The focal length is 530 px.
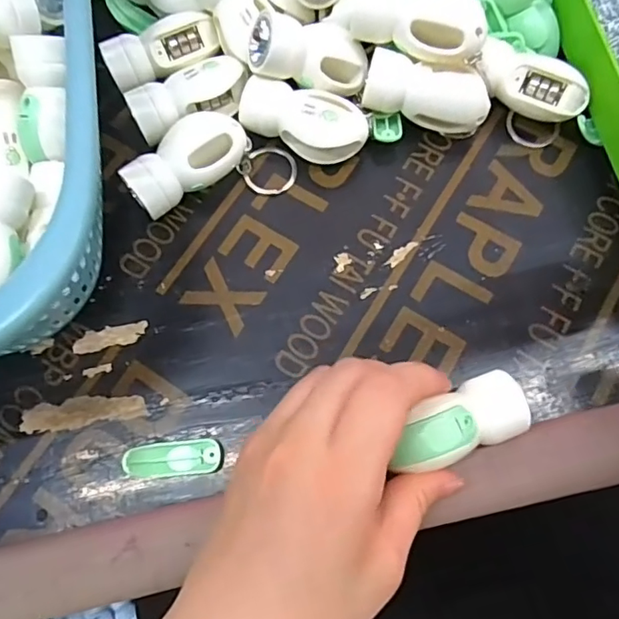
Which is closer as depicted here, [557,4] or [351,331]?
[351,331]

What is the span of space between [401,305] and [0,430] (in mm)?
204

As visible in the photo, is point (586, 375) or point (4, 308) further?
point (586, 375)

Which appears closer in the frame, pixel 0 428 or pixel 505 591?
pixel 0 428

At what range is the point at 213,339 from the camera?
268 mm

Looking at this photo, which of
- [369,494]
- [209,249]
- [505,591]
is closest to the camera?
[369,494]

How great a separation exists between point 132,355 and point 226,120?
0.13m

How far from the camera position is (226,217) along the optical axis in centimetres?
28.8

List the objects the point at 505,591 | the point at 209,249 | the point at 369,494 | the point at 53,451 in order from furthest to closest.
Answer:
the point at 505,591 → the point at 209,249 → the point at 53,451 → the point at 369,494

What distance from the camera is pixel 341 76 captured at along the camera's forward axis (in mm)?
291

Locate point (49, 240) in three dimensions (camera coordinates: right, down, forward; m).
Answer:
(-0.088, -0.023, 0.181)

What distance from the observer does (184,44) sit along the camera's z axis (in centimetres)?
29.5

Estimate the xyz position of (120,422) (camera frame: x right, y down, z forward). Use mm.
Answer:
(-91, 54, 256)

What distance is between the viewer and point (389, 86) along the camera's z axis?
0.903ft

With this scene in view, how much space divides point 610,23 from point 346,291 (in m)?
0.21

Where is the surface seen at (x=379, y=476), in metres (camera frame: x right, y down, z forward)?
(0.023, 0.055, 0.176)

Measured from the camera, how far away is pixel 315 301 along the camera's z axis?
10.75 inches

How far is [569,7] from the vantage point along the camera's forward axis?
0.29 metres

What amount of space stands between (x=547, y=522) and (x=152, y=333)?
279mm

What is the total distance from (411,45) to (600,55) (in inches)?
3.81

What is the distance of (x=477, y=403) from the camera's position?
0.23 metres

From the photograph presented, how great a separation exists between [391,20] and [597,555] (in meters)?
0.35

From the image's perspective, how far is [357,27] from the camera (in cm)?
27.5
